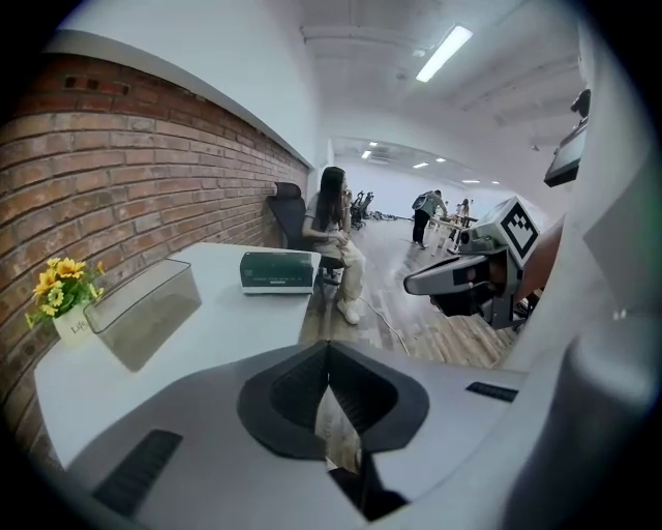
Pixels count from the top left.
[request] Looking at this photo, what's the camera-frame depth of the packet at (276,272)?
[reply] 12.5 in
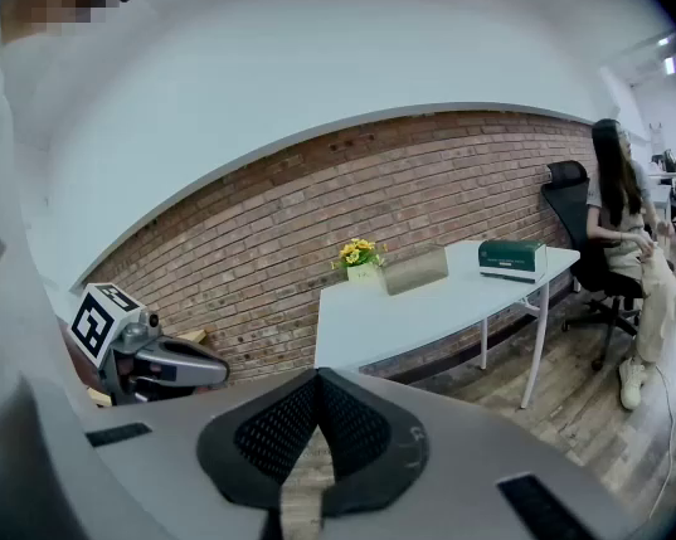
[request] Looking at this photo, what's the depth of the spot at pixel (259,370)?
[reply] 39.3 in
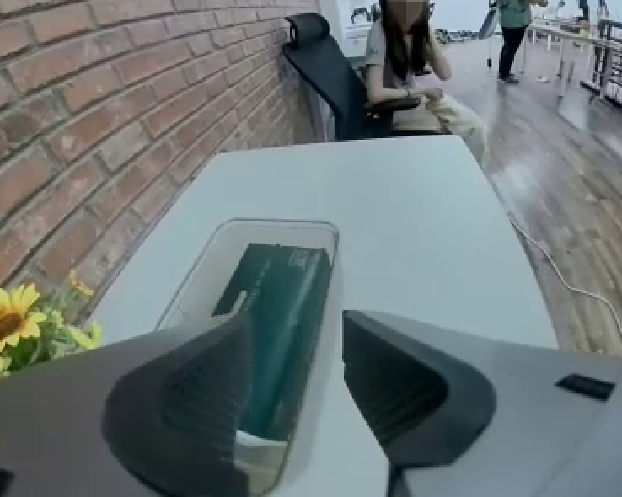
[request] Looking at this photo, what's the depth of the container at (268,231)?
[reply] 15.5 in
